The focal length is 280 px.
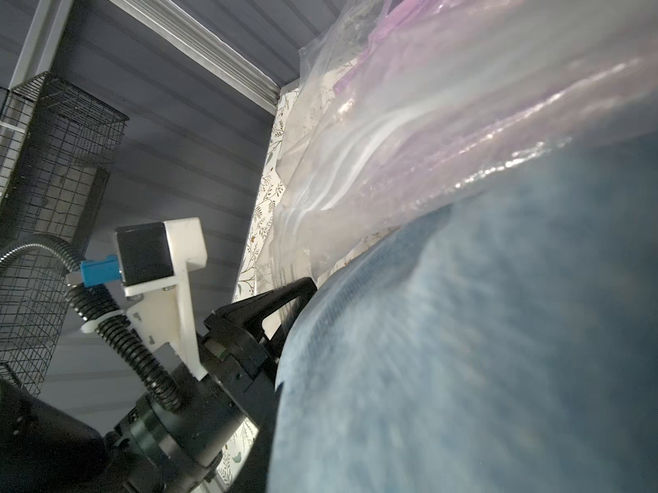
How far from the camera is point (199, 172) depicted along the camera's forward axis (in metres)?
0.560

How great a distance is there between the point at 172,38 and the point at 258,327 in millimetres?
576

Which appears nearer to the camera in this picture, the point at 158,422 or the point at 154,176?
the point at 158,422

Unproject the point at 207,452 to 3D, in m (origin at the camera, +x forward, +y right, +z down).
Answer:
(0.152, -0.067, 0.106)

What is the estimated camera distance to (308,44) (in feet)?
1.734

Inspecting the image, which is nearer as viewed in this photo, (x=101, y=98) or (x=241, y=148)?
(x=101, y=98)

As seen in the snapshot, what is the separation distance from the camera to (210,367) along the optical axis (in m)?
0.153

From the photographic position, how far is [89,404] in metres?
0.467

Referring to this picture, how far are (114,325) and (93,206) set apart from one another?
31.4cm

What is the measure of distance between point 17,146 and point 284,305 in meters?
0.487

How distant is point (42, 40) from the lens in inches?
15.56

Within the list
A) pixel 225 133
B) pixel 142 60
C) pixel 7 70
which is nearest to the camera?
pixel 7 70

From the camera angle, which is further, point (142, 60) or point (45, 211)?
point (142, 60)

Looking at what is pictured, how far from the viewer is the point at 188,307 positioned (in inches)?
6.19

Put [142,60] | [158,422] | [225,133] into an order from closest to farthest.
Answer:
[158,422] < [142,60] < [225,133]

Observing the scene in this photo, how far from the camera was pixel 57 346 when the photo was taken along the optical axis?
0.433 m

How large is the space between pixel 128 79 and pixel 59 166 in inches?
6.97

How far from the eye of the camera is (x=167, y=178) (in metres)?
0.520

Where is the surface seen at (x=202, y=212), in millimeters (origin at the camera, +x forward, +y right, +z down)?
(571, -263, -66)

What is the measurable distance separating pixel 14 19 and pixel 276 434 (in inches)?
25.02

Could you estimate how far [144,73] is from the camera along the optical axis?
0.483 meters

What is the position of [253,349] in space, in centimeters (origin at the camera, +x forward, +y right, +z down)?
(15.8, -4.3, 5.5)

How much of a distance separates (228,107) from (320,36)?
0.759 feet
